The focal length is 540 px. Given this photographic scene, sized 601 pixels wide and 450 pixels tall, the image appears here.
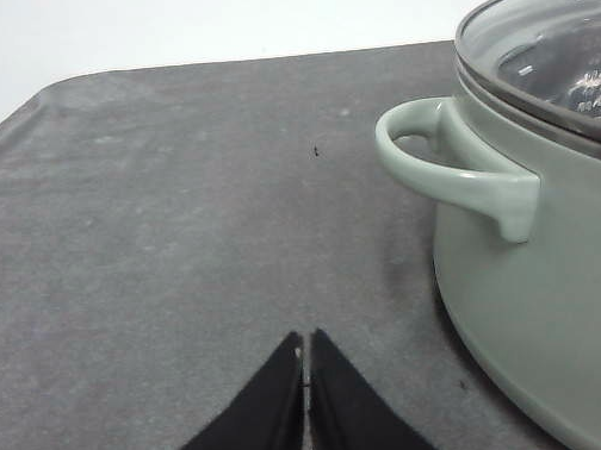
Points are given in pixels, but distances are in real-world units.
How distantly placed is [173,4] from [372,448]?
0.71 meters

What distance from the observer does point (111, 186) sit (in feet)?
1.52

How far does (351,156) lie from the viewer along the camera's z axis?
466mm

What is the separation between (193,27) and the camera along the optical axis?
0.71 m

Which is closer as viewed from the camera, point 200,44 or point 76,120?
point 76,120

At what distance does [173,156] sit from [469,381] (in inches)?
13.51

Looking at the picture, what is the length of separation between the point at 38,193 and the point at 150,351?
9.37 inches

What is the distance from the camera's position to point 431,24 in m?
0.70

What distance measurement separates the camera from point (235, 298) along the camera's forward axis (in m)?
0.33

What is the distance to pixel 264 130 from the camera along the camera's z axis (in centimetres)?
53.1

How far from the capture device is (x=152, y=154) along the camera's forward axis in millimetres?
509

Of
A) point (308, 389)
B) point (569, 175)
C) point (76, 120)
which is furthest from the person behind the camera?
point (76, 120)

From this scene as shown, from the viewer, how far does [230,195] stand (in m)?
0.43

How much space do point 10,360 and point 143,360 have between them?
0.08m

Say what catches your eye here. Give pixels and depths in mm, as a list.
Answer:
- steamer (561, 289): 171 mm

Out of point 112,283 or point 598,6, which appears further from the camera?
point 112,283

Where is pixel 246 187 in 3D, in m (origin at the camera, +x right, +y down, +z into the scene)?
(-0.044, -0.031, 0.439)

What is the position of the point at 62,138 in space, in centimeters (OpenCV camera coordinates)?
(-24.5, -8.9, 56.6)
